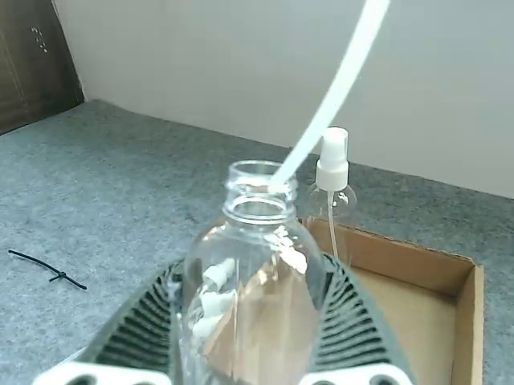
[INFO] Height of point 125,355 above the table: 177mm.
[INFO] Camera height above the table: 251mm.
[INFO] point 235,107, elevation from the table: 46mm.
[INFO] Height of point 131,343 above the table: 176mm.
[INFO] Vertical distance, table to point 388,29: 166mm.
